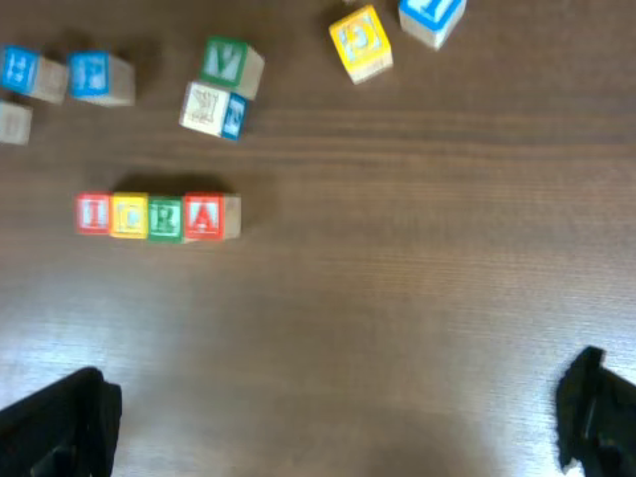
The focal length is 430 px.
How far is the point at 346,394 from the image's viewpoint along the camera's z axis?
0.322 metres

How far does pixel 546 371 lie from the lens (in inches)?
11.37

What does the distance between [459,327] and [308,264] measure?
0.380ft

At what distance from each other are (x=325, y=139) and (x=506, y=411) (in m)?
0.229

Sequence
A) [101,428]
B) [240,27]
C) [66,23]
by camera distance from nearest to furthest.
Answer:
[101,428]
[240,27]
[66,23]

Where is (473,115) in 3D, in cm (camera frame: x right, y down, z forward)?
(10.3, -8.1, 28.4)

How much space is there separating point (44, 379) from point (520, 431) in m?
0.398

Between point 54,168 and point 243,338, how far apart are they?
0.709ft

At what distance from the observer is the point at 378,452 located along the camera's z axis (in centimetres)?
32.1

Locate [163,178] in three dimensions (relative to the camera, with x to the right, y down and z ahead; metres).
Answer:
(-0.122, -0.048, 0.340)

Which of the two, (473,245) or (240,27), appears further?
(240,27)

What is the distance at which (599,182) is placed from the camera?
0.271 m

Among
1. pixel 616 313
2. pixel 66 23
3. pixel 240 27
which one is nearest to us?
pixel 616 313

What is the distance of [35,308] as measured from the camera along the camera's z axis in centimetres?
38.1

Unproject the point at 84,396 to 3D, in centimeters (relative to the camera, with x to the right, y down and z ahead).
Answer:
(-4.5, 3.0, 8.1)

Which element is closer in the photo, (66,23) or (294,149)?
(294,149)

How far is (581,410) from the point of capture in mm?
86

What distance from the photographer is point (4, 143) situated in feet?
1.217

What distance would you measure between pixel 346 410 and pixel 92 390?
26.8cm

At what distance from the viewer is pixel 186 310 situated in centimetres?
34.6

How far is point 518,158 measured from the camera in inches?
11.03

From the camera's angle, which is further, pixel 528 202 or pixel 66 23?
pixel 66 23

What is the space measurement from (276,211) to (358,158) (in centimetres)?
7.2
